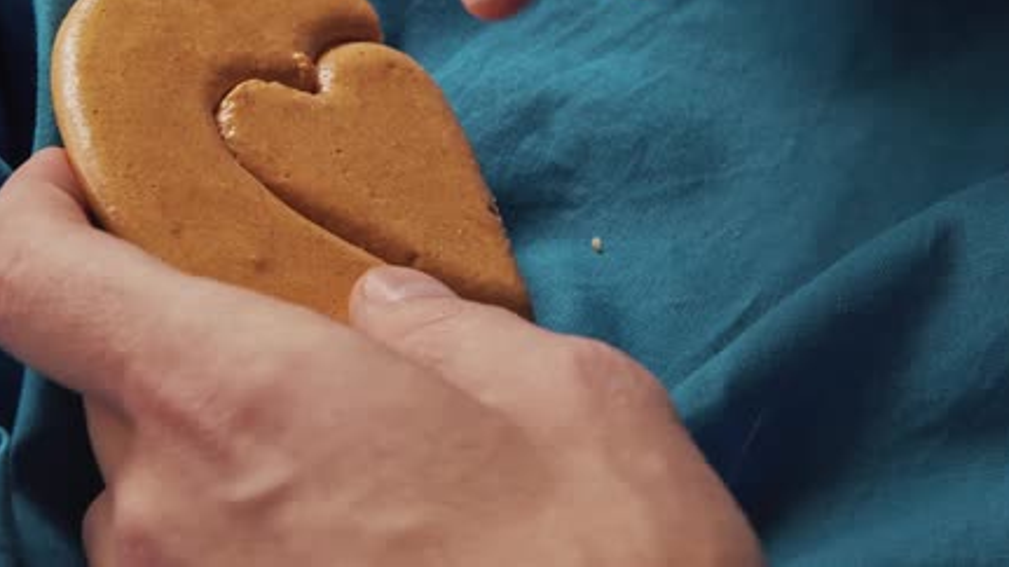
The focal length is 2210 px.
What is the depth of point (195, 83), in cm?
38.7
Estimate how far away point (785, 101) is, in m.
0.438
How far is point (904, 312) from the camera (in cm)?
38.7
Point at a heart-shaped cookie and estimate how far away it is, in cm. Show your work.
Pixel: (268, 125)
Endpoints: (76, 3), (525, 294)
Apparent span = √((525 − 76)² + (294 − 3)²) = 535 px
Real span ≈ 9.5 cm
Depth = focal length × real span / apparent span = 2210 × 9.5 / 535 = 39.2 cm
